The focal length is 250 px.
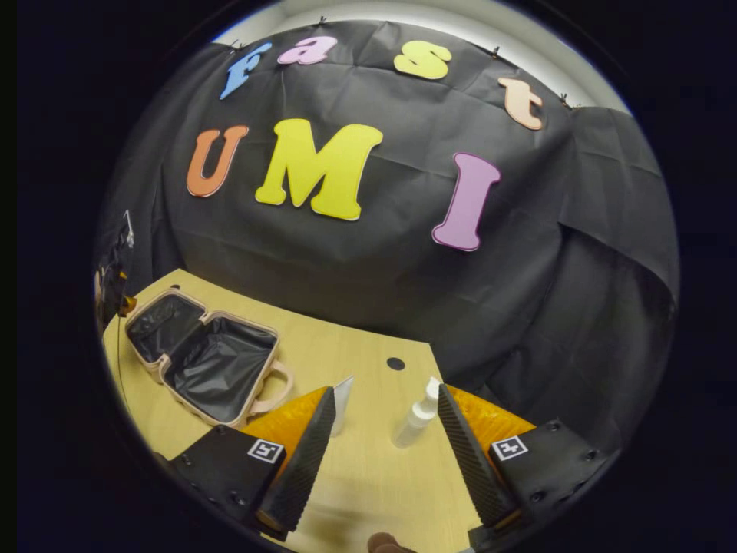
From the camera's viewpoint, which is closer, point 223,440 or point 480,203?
point 223,440

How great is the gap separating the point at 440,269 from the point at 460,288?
0.343 feet

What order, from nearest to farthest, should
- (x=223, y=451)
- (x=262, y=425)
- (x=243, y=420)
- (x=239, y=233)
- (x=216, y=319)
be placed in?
(x=223, y=451) < (x=262, y=425) < (x=243, y=420) < (x=216, y=319) < (x=239, y=233)

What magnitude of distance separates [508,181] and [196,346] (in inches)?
40.05

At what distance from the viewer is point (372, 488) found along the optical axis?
0.284 meters

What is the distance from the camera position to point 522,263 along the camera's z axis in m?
0.779

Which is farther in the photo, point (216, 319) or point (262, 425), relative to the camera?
point (216, 319)

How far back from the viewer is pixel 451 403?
0.357 ft

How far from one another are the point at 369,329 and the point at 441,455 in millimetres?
536

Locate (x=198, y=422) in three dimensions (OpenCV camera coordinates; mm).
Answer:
(-331, 298, 311)

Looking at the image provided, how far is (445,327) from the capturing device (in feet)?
2.783

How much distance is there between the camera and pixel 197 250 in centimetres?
79.3

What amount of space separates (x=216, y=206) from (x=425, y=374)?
92.7 centimetres

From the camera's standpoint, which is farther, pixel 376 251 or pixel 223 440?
pixel 376 251

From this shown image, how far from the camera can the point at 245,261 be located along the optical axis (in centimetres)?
77.5

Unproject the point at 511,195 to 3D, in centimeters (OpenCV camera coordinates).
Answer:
(45.3, -31.0, 68.5)

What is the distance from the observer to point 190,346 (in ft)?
1.489

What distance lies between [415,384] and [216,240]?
2.765 ft

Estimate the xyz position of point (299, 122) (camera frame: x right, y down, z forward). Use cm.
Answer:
(-22.3, -55.6, 63.5)

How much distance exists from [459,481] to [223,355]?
0.617 m

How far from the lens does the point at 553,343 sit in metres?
0.732

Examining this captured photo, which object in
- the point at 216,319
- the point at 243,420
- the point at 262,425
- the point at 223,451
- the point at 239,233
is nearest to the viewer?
the point at 223,451

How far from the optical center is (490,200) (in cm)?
68.8
